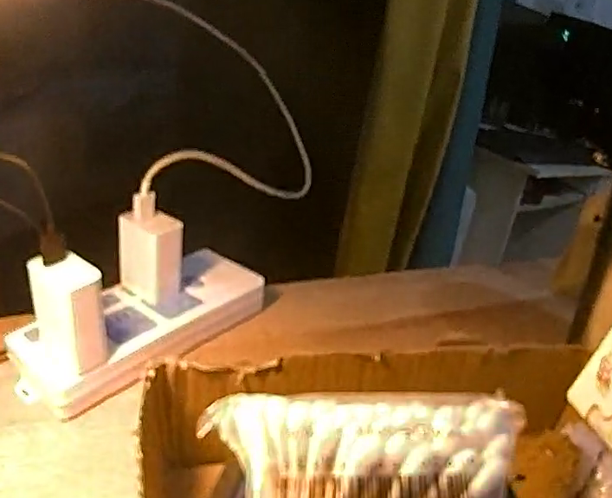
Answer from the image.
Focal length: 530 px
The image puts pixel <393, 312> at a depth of 1.4 feet.
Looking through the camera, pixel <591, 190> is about 4.7 feet away.
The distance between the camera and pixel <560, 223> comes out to 4.8 feet.
